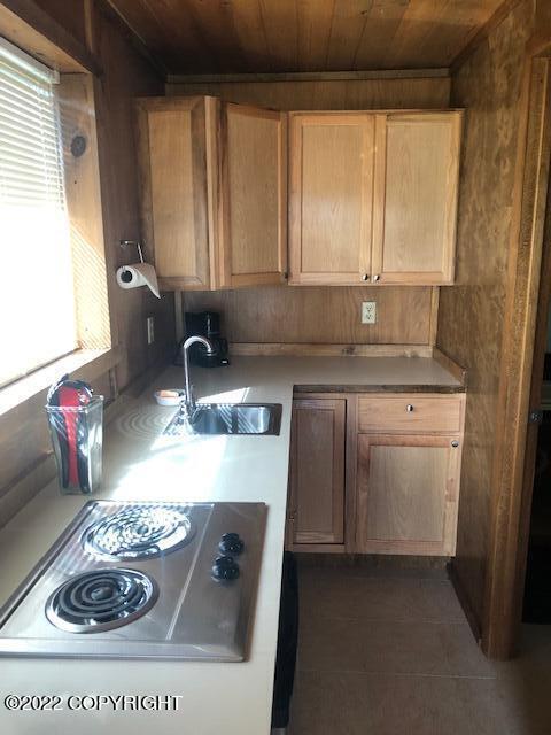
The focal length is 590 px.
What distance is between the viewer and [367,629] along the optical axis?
7.53ft

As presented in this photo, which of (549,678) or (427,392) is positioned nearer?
(549,678)

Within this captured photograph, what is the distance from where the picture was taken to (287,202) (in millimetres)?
2643

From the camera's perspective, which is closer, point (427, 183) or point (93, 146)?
point (93, 146)

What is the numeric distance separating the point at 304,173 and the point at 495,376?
123 centimetres

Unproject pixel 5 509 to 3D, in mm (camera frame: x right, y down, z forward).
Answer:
(-610, 320, 1320)

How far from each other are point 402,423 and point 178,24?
1.80 meters

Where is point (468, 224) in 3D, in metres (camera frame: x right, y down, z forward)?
(0.80, -0.59, 2.41)

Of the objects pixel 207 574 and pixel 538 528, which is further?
pixel 538 528

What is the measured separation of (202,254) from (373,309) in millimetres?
994

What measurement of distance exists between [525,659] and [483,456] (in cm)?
74

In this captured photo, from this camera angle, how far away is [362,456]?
256 cm

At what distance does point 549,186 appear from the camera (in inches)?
70.5

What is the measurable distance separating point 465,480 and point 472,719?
0.89 metres

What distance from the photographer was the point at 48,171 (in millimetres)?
1769

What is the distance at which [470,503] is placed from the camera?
7.80 ft

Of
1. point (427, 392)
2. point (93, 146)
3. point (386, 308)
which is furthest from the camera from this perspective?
point (386, 308)

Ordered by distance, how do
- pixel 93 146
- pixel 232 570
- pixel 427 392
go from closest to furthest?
pixel 232 570 < pixel 93 146 < pixel 427 392

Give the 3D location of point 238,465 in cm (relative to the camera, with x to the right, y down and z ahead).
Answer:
(-10, 27, 163)

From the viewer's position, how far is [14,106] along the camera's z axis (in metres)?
1.55

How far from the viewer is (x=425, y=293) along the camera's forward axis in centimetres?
294

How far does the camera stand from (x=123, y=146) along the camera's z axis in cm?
220

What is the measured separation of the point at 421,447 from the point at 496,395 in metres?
0.58
